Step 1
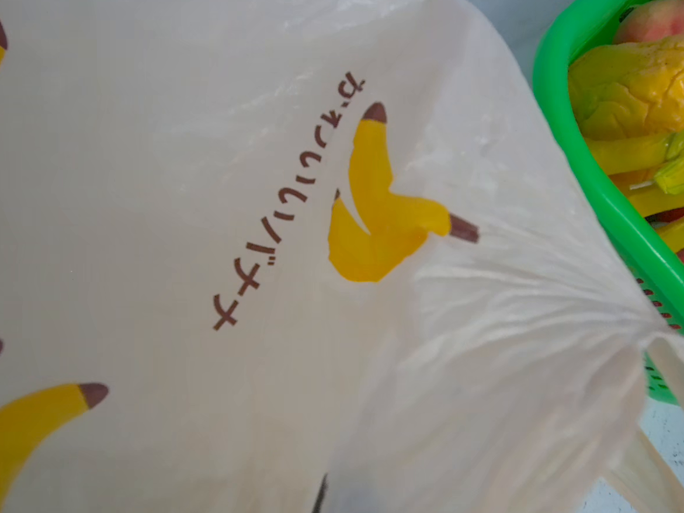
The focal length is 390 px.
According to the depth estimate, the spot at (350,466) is 10.9 cm from the camera.
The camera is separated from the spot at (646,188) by 17.7 cm.
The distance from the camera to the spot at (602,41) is 23.1 cm.
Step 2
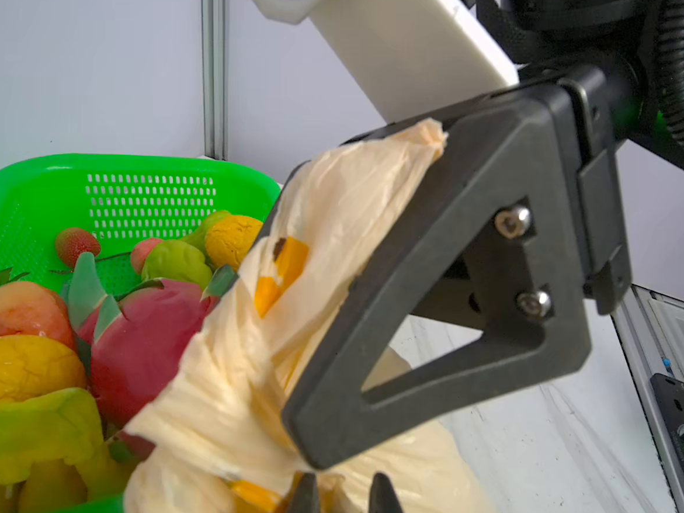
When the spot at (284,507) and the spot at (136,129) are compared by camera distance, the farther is the spot at (136,129).
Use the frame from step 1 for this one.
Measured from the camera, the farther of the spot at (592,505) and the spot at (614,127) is the spot at (592,505).
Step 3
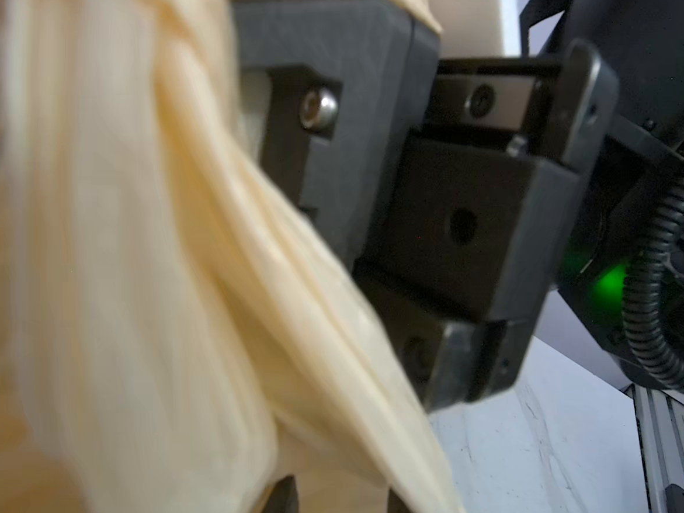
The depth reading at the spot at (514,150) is 7.2 cm.
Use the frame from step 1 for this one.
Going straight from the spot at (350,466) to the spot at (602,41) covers 25.8 cm.
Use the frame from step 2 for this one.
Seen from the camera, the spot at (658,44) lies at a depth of 11.8 cm.
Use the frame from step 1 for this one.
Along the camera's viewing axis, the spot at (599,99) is 19.8 cm out.
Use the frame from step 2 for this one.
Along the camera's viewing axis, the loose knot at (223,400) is 8.3 cm out.
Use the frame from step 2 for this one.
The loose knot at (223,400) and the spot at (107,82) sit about 57.9 cm from each other.
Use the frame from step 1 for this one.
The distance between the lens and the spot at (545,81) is 17.3 cm.
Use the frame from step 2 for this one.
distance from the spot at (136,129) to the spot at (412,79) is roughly 59.1 cm
